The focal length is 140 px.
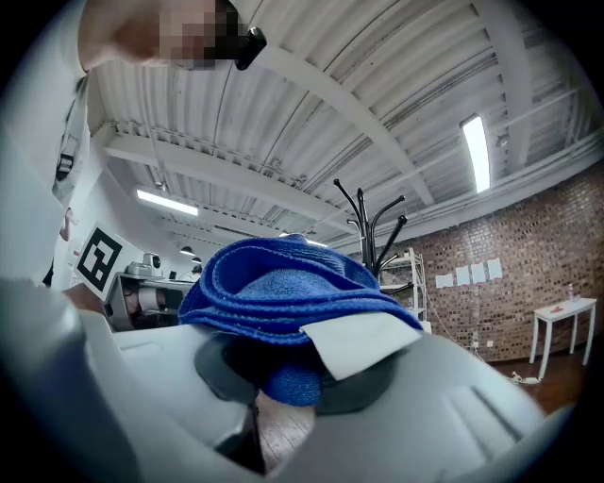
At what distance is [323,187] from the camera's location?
2187 mm

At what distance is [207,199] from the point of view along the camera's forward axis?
106.14 inches

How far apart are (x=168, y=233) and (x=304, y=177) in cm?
568.1

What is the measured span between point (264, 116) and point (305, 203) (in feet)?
4.50

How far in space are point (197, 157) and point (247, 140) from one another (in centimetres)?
77.1

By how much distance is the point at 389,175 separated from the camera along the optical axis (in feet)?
5.78

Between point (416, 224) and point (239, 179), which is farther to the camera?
point (416, 224)

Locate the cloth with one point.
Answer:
(283, 293)

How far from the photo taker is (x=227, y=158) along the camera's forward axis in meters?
1.72

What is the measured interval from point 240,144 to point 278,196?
885 millimetres

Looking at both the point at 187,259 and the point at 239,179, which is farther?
the point at 187,259

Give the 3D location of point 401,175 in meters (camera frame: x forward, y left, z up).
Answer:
(1.700, -1.439, 0.901)

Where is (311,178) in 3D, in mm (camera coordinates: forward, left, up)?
(2033, -163, 897)

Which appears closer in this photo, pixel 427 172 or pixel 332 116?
pixel 332 116

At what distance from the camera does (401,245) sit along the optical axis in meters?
2.44

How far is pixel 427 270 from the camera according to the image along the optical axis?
1.93 m

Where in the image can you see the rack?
(371, 227)

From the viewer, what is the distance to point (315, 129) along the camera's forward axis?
1297 millimetres

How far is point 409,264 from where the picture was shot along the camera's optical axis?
2191 millimetres
